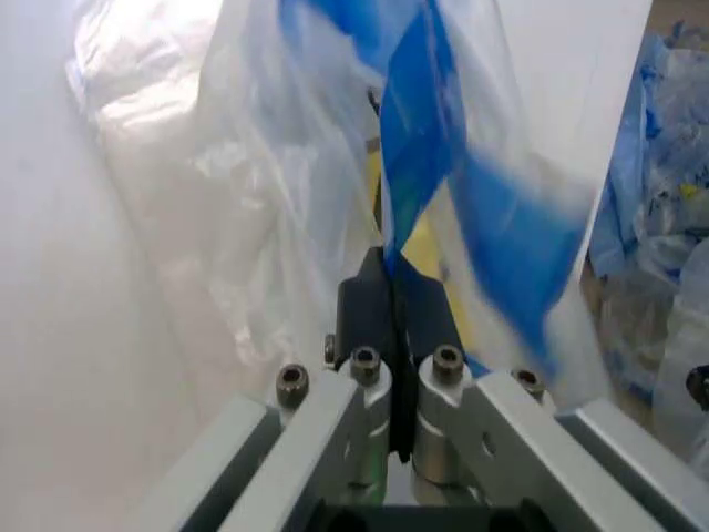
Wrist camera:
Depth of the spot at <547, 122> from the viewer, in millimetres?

447 mm

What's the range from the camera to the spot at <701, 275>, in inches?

21.9 in

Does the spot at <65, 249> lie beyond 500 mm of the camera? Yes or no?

no

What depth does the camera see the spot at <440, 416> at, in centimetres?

8.5 cm

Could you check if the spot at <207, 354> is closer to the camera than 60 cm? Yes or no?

yes

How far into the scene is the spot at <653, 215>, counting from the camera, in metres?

0.729 m

